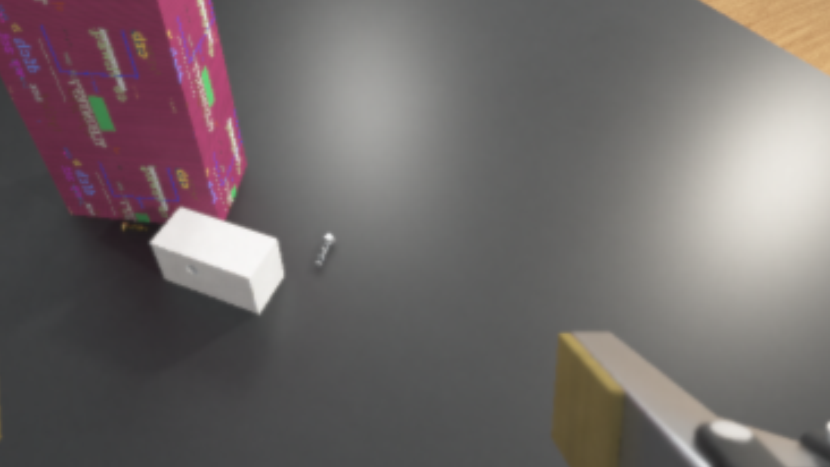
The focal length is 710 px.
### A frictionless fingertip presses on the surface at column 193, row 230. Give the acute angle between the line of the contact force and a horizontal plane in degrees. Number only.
90

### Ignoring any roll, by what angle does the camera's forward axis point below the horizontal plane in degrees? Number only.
49

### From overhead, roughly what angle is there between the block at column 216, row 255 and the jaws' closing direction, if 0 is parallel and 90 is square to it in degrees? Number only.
25

